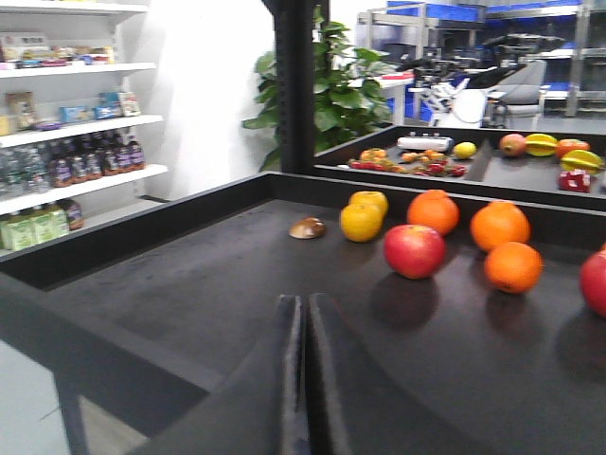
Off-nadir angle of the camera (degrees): 69
